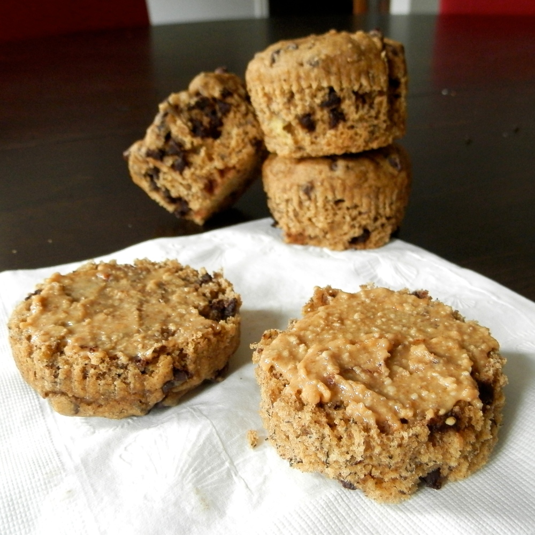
(1) What's the distance to pixel [307, 253] from the camera position? Give it in metres. Just the number.
Solution: 0.365
(2) How far is it from pixel [132, 323] over to the peanut butter spread at [381, 356]? Give it in metres. Just the number.
Solution: 0.078
(3) the depth at the peanut butter spread at [381, 356]? Give it in metres. Just the number.
Solution: 0.252
(4) Depth reading at pixel [334, 409]? Give it in metres. Just the number.
Solution: 0.246
(5) In this picture, how far from the camera is pixel [132, 323]? Give it in metres. Just the number.
Solution: 0.280
(6) Let me know the depth of pixel [382, 195]. Give it in metres. Just the number.
Solution: 0.363
